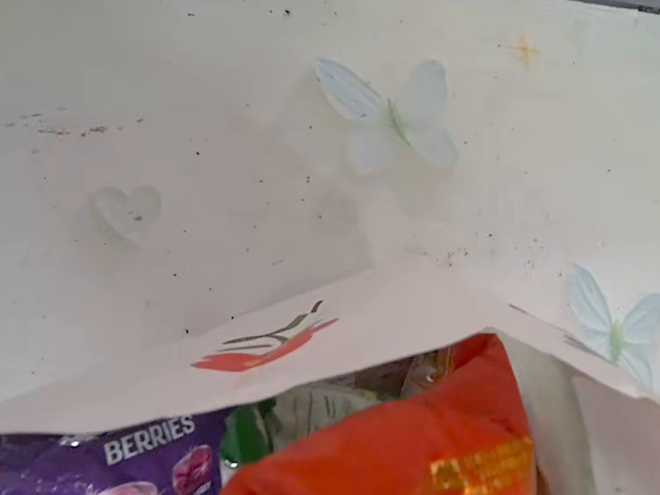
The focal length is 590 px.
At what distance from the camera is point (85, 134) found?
372 millimetres

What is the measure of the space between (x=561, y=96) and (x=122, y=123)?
0.341 metres

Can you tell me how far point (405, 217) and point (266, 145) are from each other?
104mm

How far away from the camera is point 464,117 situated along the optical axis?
454 millimetres

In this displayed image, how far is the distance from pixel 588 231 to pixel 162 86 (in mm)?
332

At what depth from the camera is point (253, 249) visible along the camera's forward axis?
1.258ft

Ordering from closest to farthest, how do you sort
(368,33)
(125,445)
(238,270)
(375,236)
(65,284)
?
(125,445)
(65,284)
(238,270)
(375,236)
(368,33)

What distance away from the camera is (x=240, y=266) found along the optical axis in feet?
1.242

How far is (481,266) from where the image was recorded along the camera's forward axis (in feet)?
1.406

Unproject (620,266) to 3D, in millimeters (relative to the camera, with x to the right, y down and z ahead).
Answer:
(247, 14, 468)

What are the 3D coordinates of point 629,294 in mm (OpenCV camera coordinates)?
(253, 37, 464)

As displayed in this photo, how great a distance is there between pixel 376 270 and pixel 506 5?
0.256 meters

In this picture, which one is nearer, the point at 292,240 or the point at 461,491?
the point at 461,491

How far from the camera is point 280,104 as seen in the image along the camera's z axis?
0.412 metres

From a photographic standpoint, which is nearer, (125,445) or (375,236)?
(125,445)

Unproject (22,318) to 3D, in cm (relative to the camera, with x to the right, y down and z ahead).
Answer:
(-15.5, 3.6, 34.1)

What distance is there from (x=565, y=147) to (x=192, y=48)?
29.5 cm

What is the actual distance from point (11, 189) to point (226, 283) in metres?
0.119

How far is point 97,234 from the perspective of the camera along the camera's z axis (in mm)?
360

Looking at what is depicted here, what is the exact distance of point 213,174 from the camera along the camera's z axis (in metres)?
0.387

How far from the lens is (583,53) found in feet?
1.672

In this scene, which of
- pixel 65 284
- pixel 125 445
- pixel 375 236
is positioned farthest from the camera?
pixel 375 236
